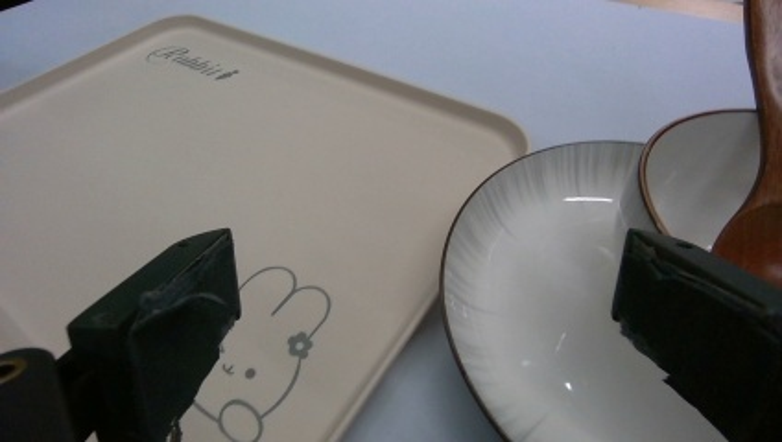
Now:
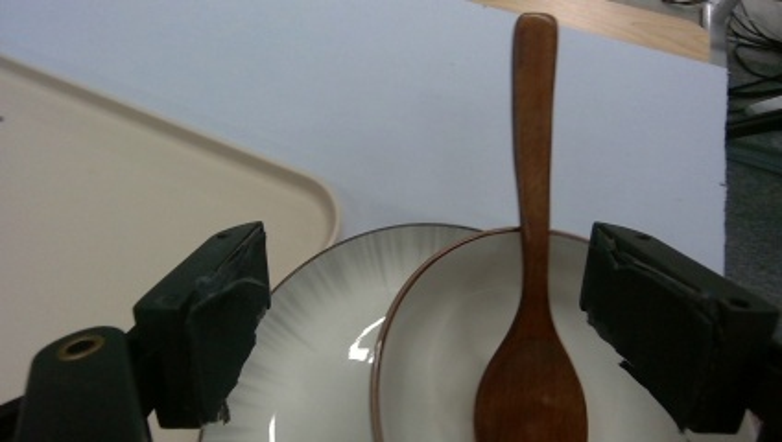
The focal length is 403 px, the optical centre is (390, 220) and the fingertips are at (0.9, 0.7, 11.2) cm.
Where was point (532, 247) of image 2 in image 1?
[772, 119]
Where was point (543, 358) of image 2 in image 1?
out of view
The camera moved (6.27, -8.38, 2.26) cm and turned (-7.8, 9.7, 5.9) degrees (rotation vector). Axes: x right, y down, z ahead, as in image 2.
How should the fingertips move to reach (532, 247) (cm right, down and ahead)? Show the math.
Match in image 1: (772, 119)
Lens distortion: small
With the camera's turn undone = (772, 119) rotated by (7.8, -9.7, -5.9) degrees = (660, 43)
Shift in y = 43 − 247 = -204 px
Pixels from centre = 43 − 220 = -177 px
Depth = (focal length × move down − pixels from centre × move ahead) / shift = (403 × (-8.38) − (-177) × 2.26) / (-204) = (-3377.14 − (-400.02)) / (-204) = -2977.12 / (-204) = 14.6 cm
Right of the camera = (x − centre x) × depth / focal length = (532 − 390) × 14.6 / 403 = 5.1 cm
Down from the camera = (y − centre y) × depth / focal length = (247 − 220) × 14.6 / 403 = 1.0 cm
Offset = (right, down, depth) − fingertips = (5.1, 1.0, 14.6) − (0.9, 0.7, 11.2) = (4.2, 0.3, 3.4) cm
If I closed now, would that point be between the fingertips? no
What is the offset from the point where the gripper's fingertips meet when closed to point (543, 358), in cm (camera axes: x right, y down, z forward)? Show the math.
Match in image 1: out of view, so can't triangulate
Depth by eye ≈ 14.2 cm
Right of the camera = (x − centre x) × depth / focal length = (543 − 390) × 14.2 / 403 = 5.4 cm
Down from the camera = (y − centre y) × depth / focal length = (358 − 220) × 14.2 / 403 = 4.9 cm
Offset = (right, down, depth) − fingertips = (5.4, 4.9, 14.2) − (0.9, 0.7, 11.2) = (4.5, 4.2, 3.0) cm
If I closed now, would that point be between the fingertips? no
